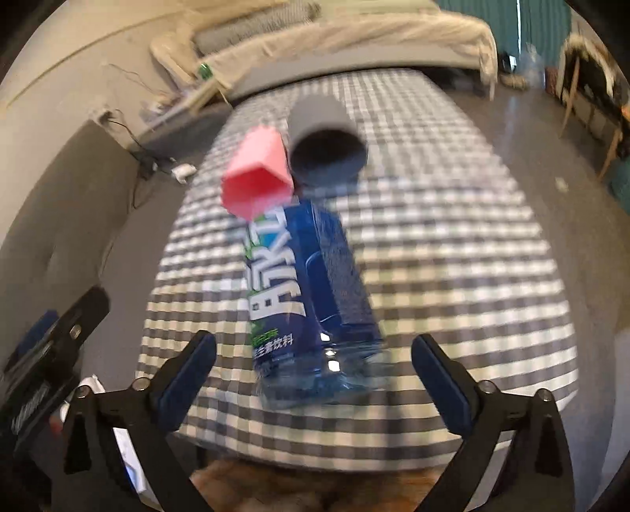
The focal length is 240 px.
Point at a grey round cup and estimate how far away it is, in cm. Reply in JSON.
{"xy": [327, 151], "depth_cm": 22.9}
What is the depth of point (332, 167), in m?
0.23
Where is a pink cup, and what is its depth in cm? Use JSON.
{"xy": [256, 182], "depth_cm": 19.2}
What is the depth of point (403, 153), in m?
0.23
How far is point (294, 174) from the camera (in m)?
0.21
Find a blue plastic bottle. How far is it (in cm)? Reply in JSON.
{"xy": [315, 336], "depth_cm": 9.9}
